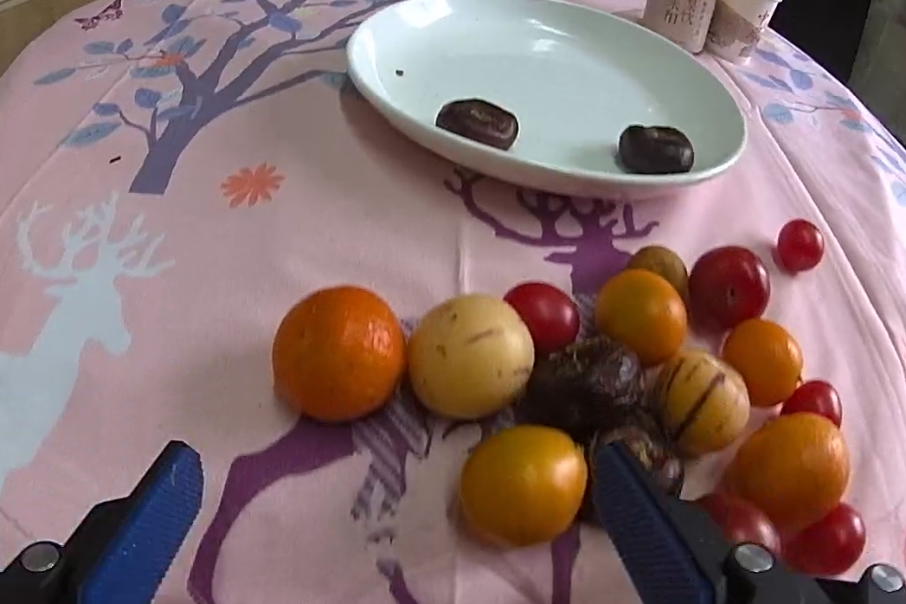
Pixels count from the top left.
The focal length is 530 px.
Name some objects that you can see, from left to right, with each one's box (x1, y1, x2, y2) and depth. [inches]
orange citrus fruit: [273, 286, 406, 423]; 6.4 in
orange citrus fruit: [459, 425, 588, 548]; 5.4 in
red cherry tomato: [504, 282, 581, 353]; 7.3 in
orange citrus fruit: [594, 268, 687, 366]; 7.1 in
yellow striped fruit: [652, 350, 750, 457]; 6.0 in
red cherry tomato: [689, 247, 770, 331]; 7.5 in
red cherry tomato: [694, 492, 781, 555]; 4.8 in
orange citrus fruit: [722, 318, 803, 408]; 6.5 in
orange citrus fruit: [723, 414, 850, 537]; 5.0 in
red cherry tomato: [775, 219, 825, 273]; 8.8 in
red cherry tomato: [781, 380, 842, 427]; 6.3 in

